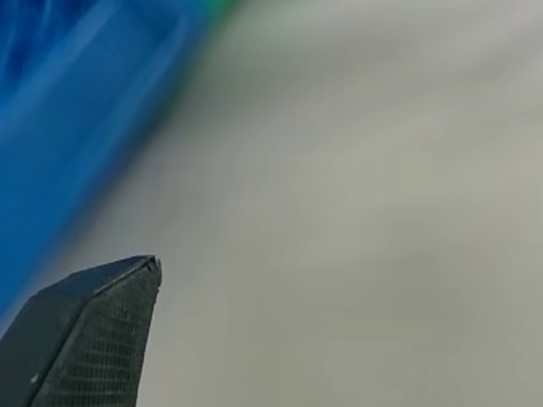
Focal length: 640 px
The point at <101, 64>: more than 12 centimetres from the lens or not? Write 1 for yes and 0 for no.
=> 1
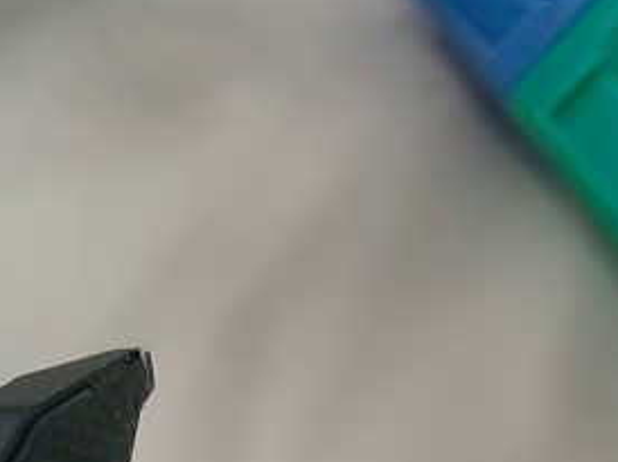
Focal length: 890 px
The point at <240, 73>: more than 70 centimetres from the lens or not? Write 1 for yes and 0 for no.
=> 0
